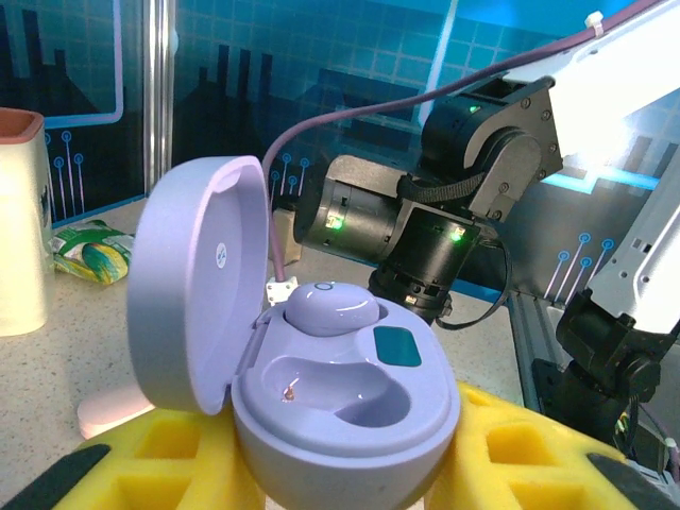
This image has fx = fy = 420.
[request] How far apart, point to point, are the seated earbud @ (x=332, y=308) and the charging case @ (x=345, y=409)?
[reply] Around 0.020 m
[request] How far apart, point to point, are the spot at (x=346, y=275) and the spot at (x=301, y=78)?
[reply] Around 0.353 m
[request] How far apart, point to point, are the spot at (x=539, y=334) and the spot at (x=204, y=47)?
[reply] Around 0.747 m
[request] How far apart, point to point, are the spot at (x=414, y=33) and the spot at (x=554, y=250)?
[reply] Around 0.420 m
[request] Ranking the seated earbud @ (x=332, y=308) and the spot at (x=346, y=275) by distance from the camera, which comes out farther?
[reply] The spot at (x=346, y=275)
